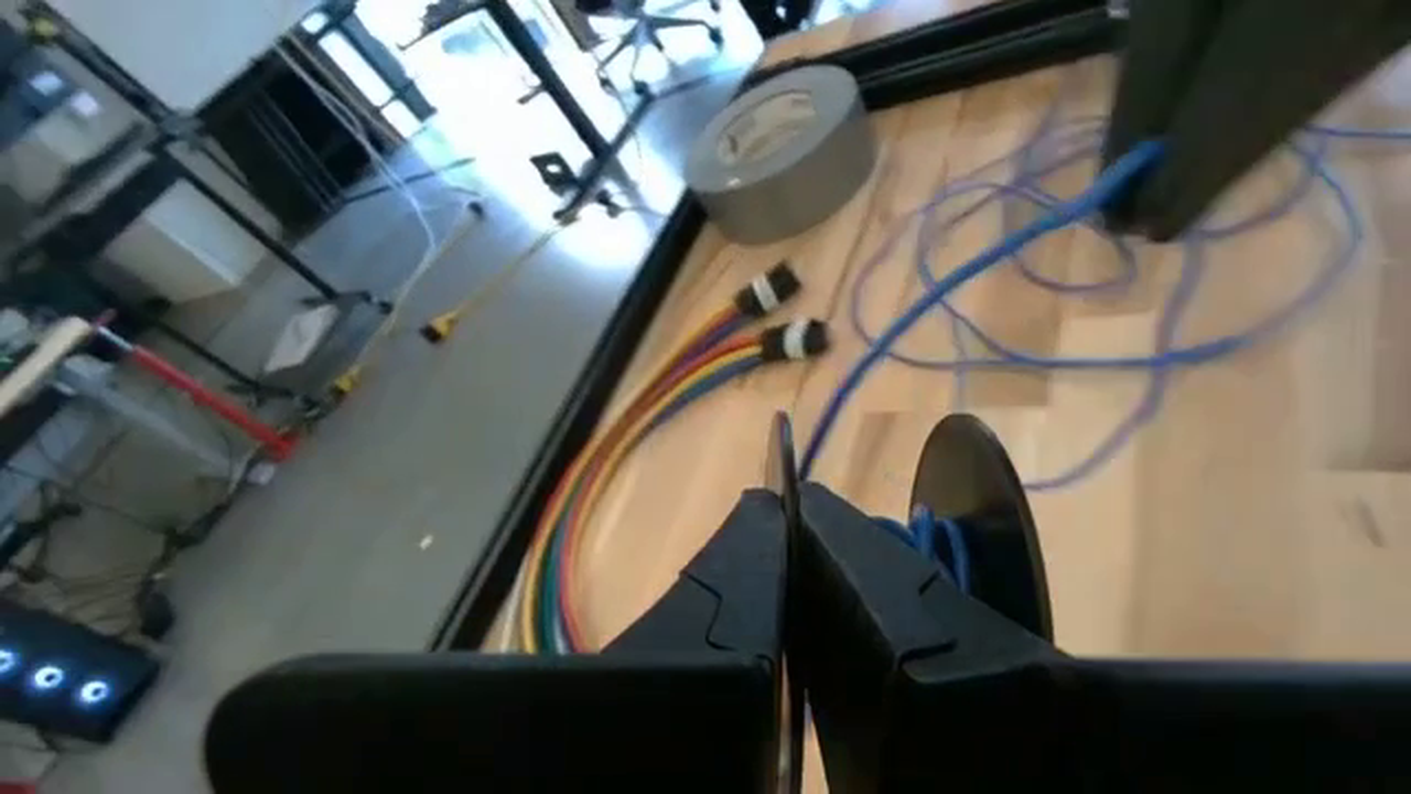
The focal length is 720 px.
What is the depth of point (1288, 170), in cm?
33.2
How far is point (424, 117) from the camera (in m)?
4.586
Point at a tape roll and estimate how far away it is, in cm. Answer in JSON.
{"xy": [781, 157], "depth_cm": 47.3}
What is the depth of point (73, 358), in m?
2.607
